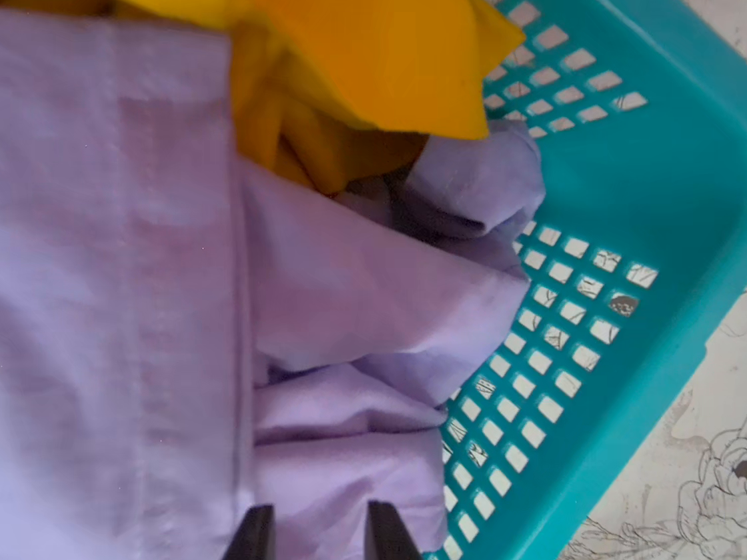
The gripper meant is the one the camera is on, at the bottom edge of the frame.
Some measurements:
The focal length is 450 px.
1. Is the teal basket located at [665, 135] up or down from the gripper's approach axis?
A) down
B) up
B
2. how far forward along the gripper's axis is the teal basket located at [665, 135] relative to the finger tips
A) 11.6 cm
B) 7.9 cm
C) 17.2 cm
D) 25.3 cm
B
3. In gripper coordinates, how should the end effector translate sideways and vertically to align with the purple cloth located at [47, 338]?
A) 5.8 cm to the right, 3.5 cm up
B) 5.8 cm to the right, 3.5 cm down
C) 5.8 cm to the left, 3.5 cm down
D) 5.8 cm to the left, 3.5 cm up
D
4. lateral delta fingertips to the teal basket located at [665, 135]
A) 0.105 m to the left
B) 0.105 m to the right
B
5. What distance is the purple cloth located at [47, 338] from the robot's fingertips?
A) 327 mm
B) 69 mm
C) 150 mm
B
